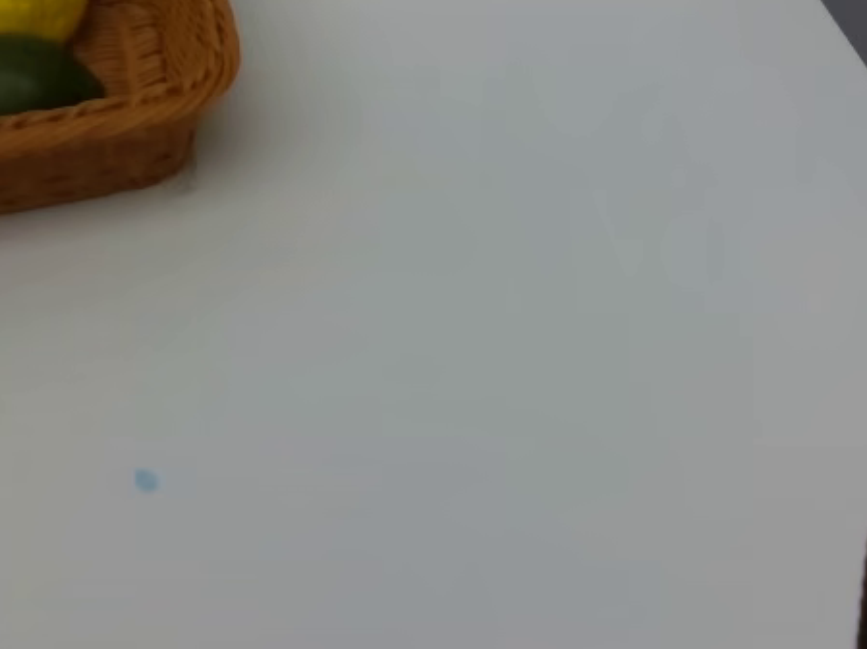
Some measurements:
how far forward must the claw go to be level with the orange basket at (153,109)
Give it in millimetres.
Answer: 363
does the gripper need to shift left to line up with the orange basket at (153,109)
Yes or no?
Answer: yes
